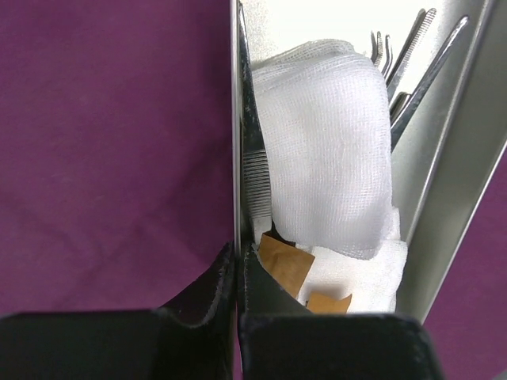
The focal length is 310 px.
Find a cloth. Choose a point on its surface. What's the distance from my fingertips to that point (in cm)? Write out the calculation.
Where the fingertips would meet: at (241, 243), depth ≈ 14.8 cm
Cloth: at (321, 95), depth ≈ 10.8 cm
Forward = object depth - fingertip depth = 10.8 - 14.8 = -4.0 cm
Right of the fingertips ≈ 3.0 cm
Down from the fingertips ≈ -5.8 cm
Straight-line distance = sqrt(forward^2 + right^2 + down^2) = sqrt((-4.0)^2 + 3.0^2 + (-5.8)^2) = 7.7 cm
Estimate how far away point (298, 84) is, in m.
0.11
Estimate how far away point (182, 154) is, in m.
0.13
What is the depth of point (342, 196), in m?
0.12
